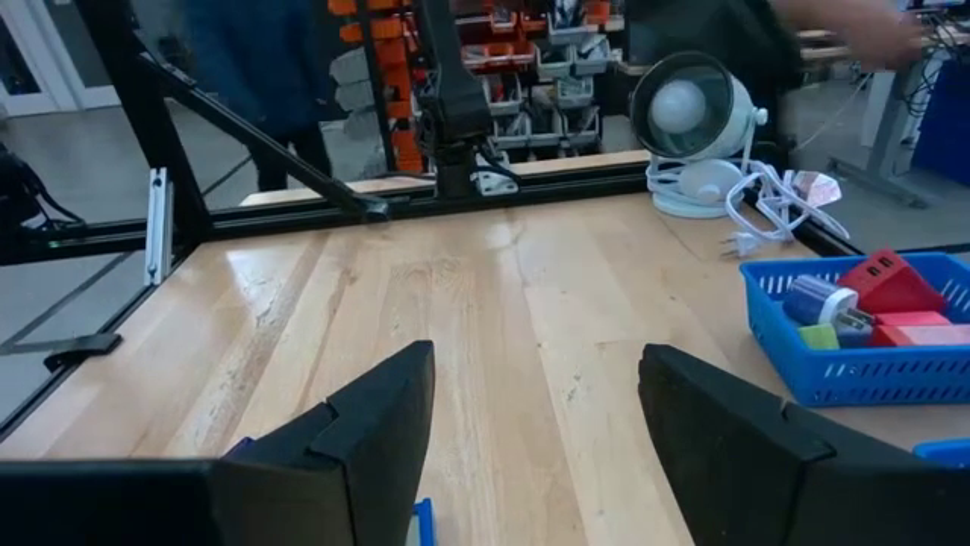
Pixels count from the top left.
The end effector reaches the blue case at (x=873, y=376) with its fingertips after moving 9.1 in right, 4.4 in down and 6.5 in forward.
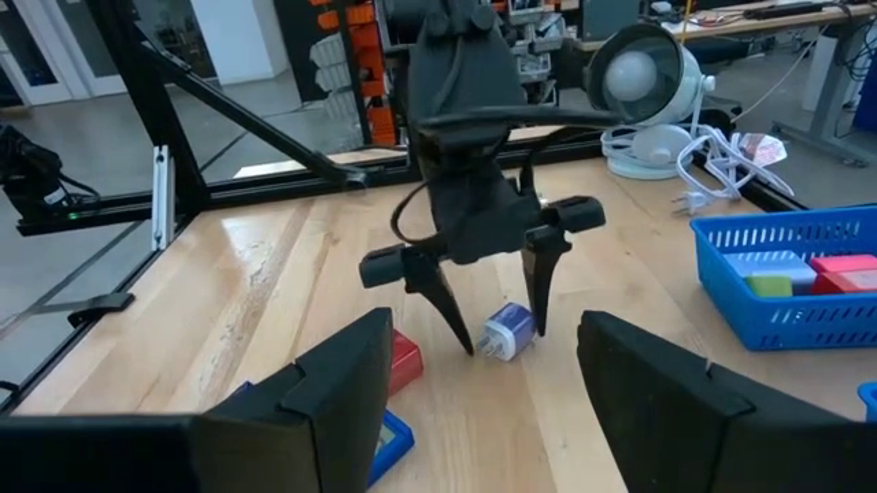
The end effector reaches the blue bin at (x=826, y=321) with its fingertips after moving 9.7 in right, 3.7 in down and 6.3 in forward.
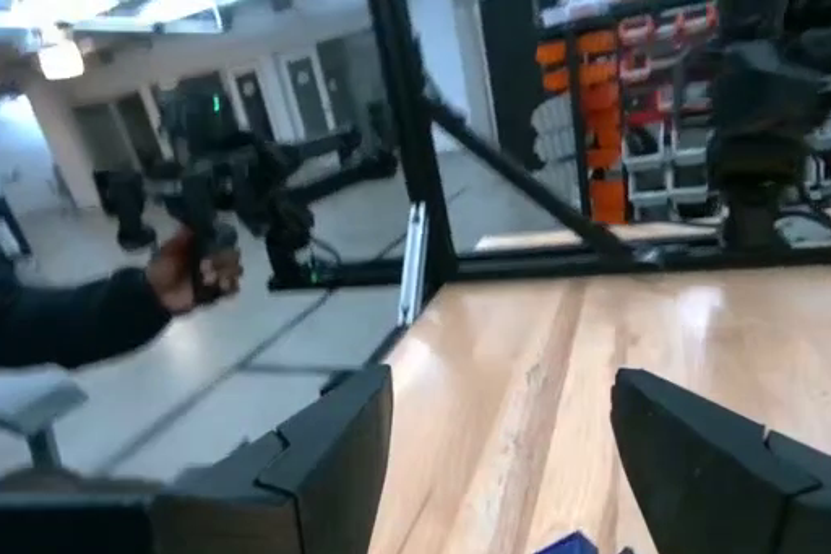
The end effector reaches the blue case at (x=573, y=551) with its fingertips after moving 2.0 in right, 5.9 in down and 3.8 in forward.
